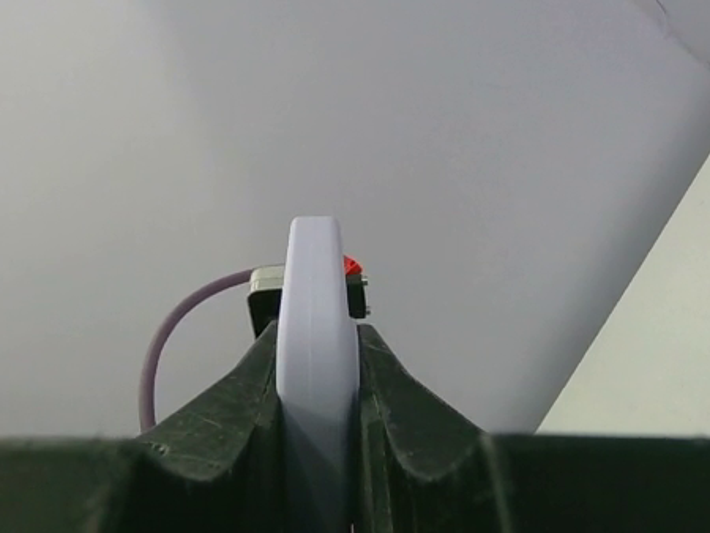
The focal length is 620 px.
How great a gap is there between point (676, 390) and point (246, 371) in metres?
0.65

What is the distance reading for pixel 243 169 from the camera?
0.78 meters

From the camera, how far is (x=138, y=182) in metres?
0.75

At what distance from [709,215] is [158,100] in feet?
2.25

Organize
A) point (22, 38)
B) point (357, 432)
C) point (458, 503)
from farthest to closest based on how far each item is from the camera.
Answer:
point (22, 38)
point (357, 432)
point (458, 503)

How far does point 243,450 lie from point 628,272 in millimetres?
900

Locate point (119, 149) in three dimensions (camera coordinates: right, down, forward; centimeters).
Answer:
(-28.9, -14.4, 74.8)

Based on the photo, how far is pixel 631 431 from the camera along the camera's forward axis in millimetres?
663

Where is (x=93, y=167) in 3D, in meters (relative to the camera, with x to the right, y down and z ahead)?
(-0.318, -0.120, 0.743)

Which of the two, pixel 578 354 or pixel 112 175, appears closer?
pixel 112 175

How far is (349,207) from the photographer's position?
804 millimetres

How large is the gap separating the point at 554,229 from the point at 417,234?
0.637 ft

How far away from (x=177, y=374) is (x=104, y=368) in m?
0.09

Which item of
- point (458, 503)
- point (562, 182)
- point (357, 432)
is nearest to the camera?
point (458, 503)

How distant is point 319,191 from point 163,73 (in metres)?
0.24

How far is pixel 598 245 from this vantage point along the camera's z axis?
0.87 metres

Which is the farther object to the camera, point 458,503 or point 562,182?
point 562,182

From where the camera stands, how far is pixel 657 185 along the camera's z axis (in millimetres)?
882

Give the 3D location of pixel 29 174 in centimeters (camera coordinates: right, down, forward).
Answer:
(-39.3, -11.1, 73.0)

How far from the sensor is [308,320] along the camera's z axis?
114 mm

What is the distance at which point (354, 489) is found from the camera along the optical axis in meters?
0.10

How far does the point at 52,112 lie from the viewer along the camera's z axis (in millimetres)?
731

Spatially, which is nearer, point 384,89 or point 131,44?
point 131,44
